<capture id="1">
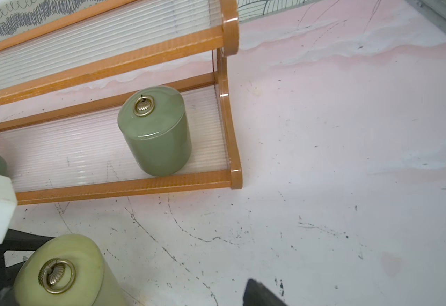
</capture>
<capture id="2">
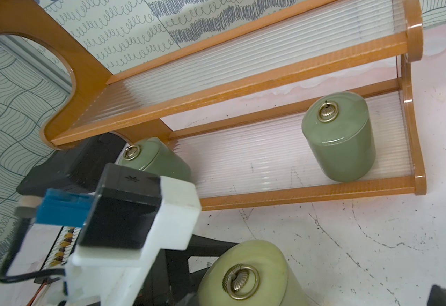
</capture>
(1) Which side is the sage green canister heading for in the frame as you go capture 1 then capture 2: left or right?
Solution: right
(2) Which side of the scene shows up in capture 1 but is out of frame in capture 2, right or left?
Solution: right
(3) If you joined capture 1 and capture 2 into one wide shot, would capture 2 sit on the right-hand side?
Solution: no
